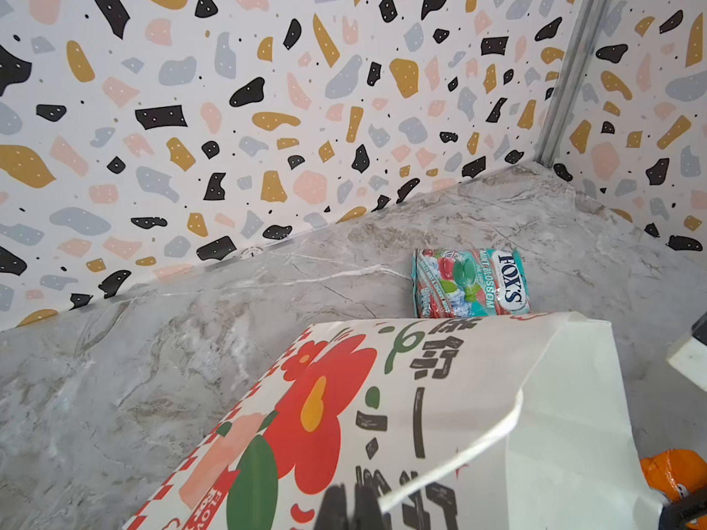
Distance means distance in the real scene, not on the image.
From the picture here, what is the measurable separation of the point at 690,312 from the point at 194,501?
0.60 m

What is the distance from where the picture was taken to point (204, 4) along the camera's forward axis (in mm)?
428

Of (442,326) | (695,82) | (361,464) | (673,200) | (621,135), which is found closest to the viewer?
(361,464)

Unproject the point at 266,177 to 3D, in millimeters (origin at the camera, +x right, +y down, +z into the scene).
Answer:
(-131, -119, 568)

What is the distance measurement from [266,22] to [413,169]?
31.9 cm

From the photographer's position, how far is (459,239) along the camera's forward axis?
0.59 meters

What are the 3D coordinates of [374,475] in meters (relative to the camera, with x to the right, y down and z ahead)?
(0.008, 0.075, 0.133)

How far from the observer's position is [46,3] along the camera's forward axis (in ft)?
1.23

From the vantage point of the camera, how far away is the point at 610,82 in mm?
653

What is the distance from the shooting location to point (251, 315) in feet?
1.63

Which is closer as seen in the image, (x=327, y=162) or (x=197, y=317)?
(x=197, y=317)

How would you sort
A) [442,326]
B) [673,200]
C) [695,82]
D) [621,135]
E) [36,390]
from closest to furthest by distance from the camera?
1. [442,326]
2. [36,390]
3. [695,82]
4. [673,200]
5. [621,135]

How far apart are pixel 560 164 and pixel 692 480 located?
2.182 feet

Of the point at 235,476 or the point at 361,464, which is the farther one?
the point at 235,476

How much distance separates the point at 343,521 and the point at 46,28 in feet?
1.65

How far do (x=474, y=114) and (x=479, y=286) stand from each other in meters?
0.34

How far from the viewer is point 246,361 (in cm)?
44.5

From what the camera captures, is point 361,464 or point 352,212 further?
point 352,212

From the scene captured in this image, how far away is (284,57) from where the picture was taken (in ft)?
1.61

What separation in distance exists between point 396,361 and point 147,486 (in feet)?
1.05

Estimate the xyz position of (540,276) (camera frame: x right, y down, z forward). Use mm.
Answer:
(268, 19, 527)

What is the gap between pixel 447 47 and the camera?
1.899 feet

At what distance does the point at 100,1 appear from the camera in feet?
1.28
